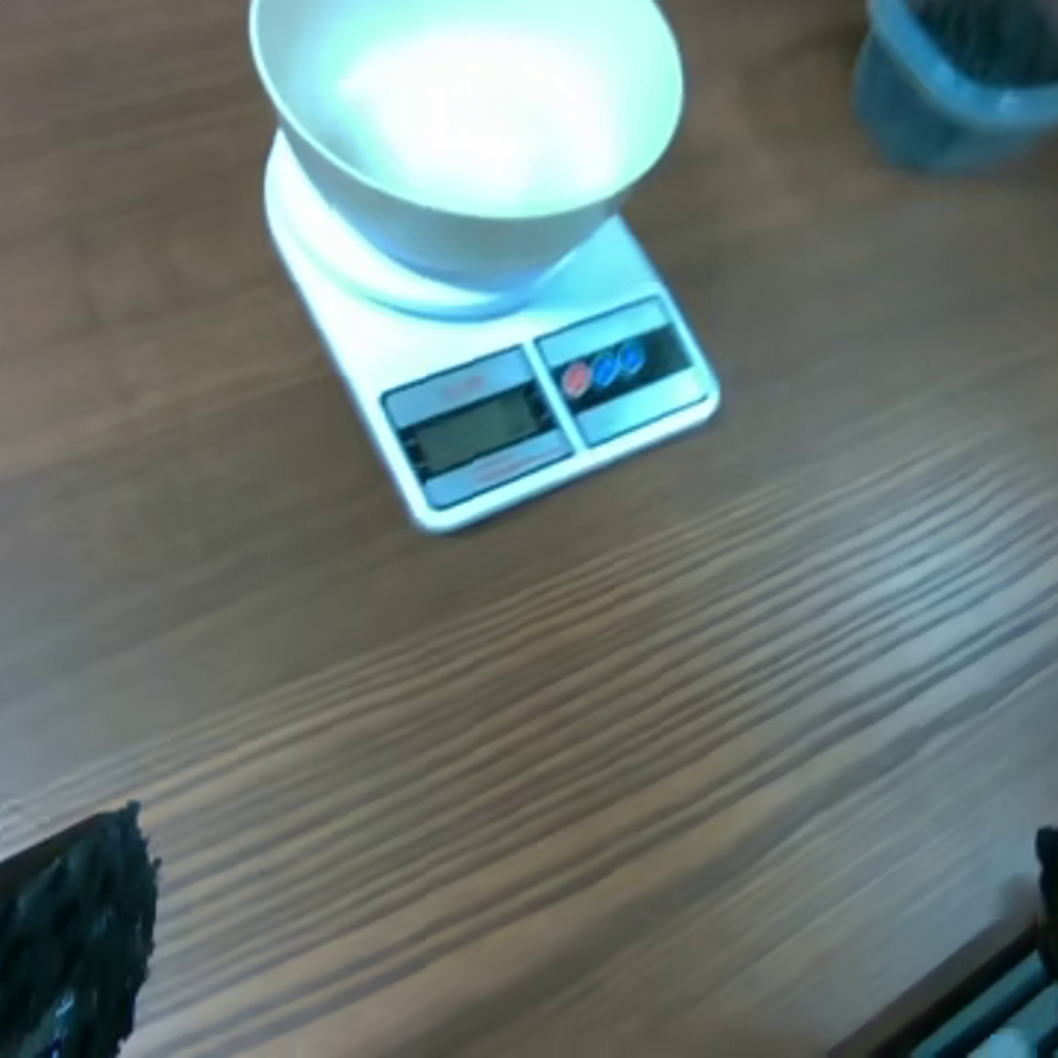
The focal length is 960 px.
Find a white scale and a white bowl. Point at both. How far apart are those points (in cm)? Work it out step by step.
White scale: at (518, 380), depth ≈ 41.1 cm
White bowl: at (480, 113), depth ≈ 43.2 cm
Gap in the image plane ≈ 12.7 cm
Depth gap = 43.2 - 41.1 = 2.1 cm
Straight-line distance = √(gap in the image plane² + depth gap²) = √(12.7² + 2.1²) = 12.9 cm
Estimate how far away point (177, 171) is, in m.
0.43
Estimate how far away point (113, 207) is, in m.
0.42
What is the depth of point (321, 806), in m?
0.35
